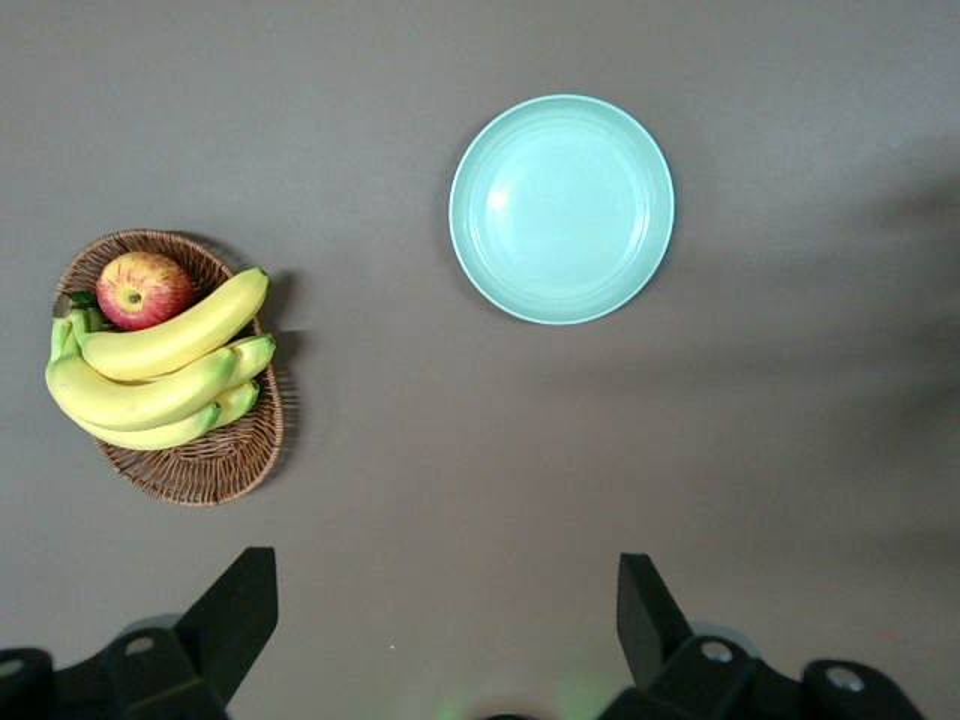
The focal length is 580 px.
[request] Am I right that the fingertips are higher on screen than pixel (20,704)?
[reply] Yes
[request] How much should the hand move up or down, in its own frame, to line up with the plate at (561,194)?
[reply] Up 18.7 cm
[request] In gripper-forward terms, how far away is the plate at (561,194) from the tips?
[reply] 38.4 cm
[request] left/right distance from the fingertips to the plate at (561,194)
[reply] Right 8.0 cm
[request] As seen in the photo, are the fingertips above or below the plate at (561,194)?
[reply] Below
